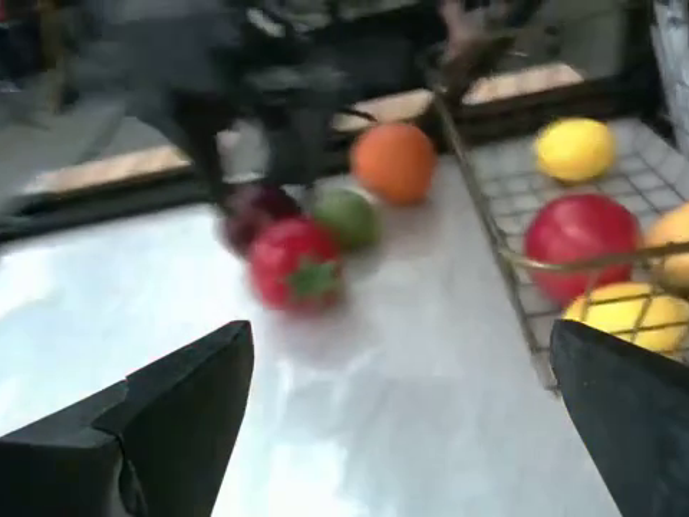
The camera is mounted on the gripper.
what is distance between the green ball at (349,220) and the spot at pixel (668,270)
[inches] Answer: 8.6 inches or so.
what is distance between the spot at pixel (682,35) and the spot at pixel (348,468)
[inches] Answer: 17.5 inches or so.
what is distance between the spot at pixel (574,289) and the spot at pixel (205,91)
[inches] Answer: 8.9 inches or so.
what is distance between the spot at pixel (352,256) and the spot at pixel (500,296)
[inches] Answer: 4.9 inches or so.
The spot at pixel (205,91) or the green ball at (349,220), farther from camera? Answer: The green ball at (349,220) is deeper.
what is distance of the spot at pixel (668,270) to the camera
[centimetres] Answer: Estimated at 26.1 centimetres.
